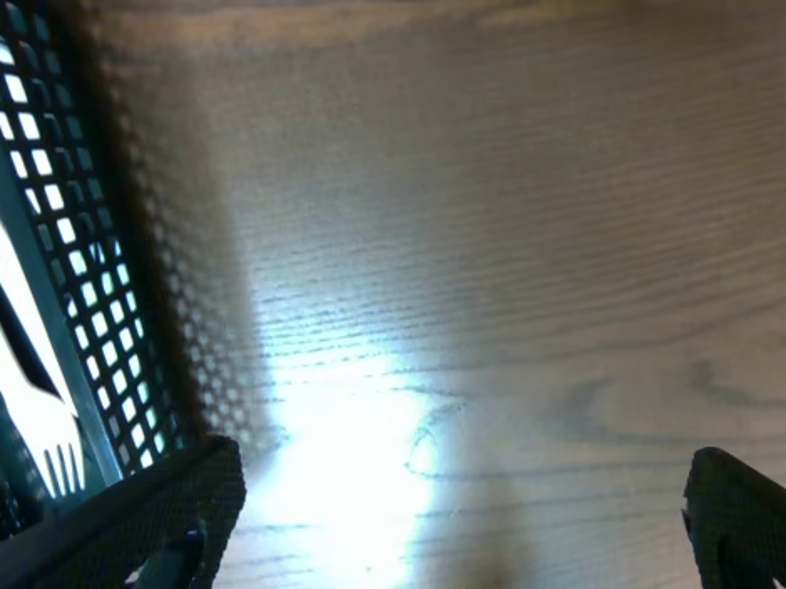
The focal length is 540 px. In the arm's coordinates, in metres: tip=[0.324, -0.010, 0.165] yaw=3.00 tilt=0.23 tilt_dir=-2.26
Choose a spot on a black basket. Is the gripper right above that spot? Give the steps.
Black basket: pixel (5, 61)
Going straight down, the gripper lands at: (419, 272)
Offset right in the picture ≈ -0.135 m
Offset up in the picture ≈ 0.087 m
Picture right, in the arm's axes = (cos(yaw), sin(yaw)) = (cos(3.00), sin(3.00)) = (-0.990, 0.141)
Picture up, in the arm's axes = (-sin(yaw), cos(yaw)) = (-0.141, -0.990)
Move = offset right * picture right + offset up * picture up = -0.135 * (-0.990, 0.141) + 0.087 * (-0.141, -0.990) = (0.121, -0.105) m
New position = tip + move = (0.324, -0.010) + (0.121, -0.105) = (0.445, -0.115) m
Length of the move = sqrt(0.121^2 + (-0.105)^2) = 0.160 m
Lined up (within 0.02 m)? 0.160 >= 0.02, so no
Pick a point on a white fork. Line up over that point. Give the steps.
White fork: pixel (42, 414)
Going straight down, the gripper lands at: (419, 272)
Offset right in the picture ≈ -0.180 m
Offset up in the picture ≈ -0.062 m
Picture right, in the arm's axes = (cos(yaw), sin(yaw)) = (cos(3.00), sin(3.00)) = (-0.990, 0.141)
Picture up, in the arm's axes = (-sin(yaw), cos(yaw)) = (-0.141, -0.990)
Move = offset right * picture right + offset up * picture up = -0.180 * (-0.990, 0.141) + (-0.062) * (-0.141, -0.990) = (0.187, 0.036) m
New position = tip + move = (0.324, -0.010) + (0.187, 0.036) = (0.511, 0.026) m
Length of the move = sqrt(0.187^2 + 0.036^2) = 0.190 m
Already lined up (within 0.02 m)? 0.190 >= 0.02, so no
